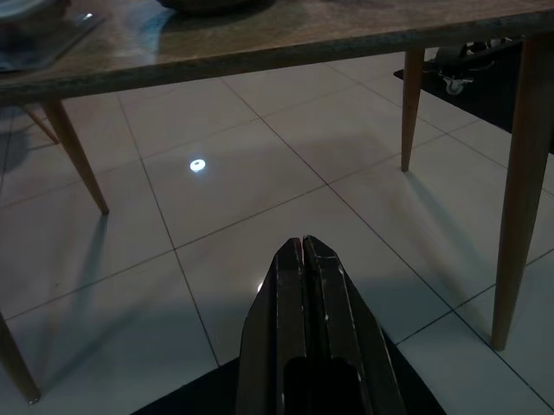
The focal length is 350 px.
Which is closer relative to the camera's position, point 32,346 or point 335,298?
point 335,298

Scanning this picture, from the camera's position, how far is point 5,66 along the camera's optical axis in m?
0.277

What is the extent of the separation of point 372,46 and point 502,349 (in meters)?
0.755

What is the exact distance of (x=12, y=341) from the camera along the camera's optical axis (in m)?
0.690

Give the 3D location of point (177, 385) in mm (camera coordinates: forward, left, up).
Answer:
(772, 228, -398)

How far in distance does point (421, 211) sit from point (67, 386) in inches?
41.35

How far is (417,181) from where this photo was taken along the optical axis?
1.150 m

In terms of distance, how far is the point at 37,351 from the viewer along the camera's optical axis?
0.858 metres

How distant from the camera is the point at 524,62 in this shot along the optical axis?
17.75 inches

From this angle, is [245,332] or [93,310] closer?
[245,332]

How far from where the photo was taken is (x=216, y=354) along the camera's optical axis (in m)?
0.807

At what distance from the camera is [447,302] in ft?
2.746

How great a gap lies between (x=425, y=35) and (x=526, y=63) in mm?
252

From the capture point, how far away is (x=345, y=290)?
0.255 feet

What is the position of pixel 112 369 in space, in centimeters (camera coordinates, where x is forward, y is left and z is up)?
(81.2, 39.5, -38.3)

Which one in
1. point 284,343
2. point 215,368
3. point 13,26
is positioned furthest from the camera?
point 215,368

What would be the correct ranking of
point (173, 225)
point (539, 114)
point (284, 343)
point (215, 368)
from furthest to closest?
point (173, 225) → point (215, 368) → point (539, 114) → point (284, 343)

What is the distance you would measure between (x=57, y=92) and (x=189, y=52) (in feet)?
0.371

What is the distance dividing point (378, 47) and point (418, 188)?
3.003ft

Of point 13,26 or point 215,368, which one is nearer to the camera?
point 13,26

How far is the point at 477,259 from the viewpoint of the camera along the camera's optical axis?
90.6cm

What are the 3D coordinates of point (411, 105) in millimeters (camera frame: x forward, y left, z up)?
(979, -381, 297)

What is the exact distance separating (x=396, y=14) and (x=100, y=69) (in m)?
0.271
